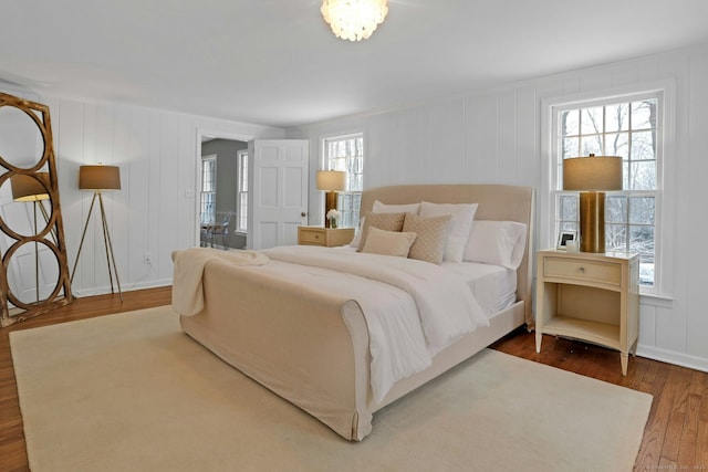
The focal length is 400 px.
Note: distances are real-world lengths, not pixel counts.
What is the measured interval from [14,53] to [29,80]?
31.6 inches

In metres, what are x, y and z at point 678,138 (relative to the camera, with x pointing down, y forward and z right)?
(-0.72, 2.93, 2.39)

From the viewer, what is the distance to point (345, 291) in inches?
81.8

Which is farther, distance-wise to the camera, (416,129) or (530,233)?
(416,129)

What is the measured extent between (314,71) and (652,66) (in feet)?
8.86

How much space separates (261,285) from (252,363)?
1.68ft

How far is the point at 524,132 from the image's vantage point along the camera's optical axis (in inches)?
148

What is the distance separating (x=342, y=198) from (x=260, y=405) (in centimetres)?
378

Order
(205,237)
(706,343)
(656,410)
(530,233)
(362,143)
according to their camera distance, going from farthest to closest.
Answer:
1. (205,237)
2. (362,143)
3. (530,233)
4. (706,343)
5. (656,410)

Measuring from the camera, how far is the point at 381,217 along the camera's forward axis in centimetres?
376

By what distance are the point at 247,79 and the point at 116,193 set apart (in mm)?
2388

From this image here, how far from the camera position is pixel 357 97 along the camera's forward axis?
445 cm

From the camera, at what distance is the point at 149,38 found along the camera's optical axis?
288 centimetres

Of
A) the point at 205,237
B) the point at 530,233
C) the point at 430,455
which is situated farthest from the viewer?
the point at 205,237

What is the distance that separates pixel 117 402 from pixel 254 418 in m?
0.81

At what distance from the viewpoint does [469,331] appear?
8.00ft

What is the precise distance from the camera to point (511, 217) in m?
3.65

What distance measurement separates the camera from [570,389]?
246cm

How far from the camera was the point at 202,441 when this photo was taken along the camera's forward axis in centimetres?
186

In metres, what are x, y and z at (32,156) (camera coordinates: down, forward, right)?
(-0.82, 4.10, -3.31)

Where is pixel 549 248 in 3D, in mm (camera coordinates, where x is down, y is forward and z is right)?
(111, 3625, 1779)

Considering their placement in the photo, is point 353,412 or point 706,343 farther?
point 706,343

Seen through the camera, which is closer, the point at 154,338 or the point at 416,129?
the point at 154,338
